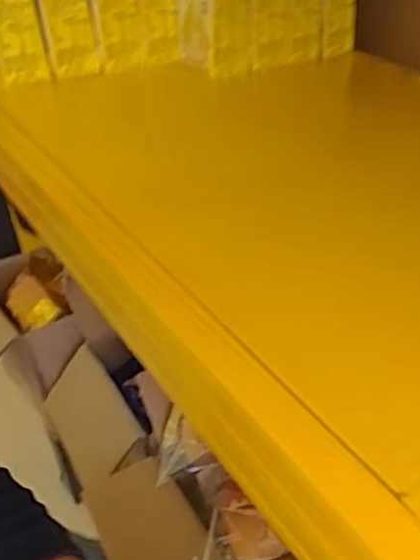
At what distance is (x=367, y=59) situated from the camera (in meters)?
0.622

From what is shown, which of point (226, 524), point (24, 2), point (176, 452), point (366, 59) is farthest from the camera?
point (366, 59)

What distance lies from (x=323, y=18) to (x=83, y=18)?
22.7 cm

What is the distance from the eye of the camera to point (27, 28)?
0.552 meters

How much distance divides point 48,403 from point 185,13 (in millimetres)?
386

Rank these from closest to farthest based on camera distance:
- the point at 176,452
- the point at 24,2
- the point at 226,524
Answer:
the point at 226,524, the point at 176,452, the point at 24,2

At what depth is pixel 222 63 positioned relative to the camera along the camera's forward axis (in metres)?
0.586

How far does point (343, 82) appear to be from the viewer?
605mm

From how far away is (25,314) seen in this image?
68.5 cm

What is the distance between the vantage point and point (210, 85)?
617 millimetres

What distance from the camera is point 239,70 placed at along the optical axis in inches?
23.65

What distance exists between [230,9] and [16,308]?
0.379 meters

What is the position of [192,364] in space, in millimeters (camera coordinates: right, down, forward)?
(-7, 38, 267)

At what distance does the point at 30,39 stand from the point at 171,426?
13.63 inches

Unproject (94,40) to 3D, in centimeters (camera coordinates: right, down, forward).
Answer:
(-10.0, -21.1, 58.9)

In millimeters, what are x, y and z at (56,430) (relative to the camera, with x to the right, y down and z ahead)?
(-145, 145, 580)

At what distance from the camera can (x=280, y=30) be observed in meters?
0.606

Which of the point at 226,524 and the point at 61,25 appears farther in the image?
the point at 61,25

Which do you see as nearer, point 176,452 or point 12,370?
point 176,452

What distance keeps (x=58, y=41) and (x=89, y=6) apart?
0.042m

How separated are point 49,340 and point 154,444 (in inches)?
7.21

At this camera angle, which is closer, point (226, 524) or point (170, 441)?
point (226, 524)

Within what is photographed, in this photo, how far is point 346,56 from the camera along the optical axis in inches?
24.83
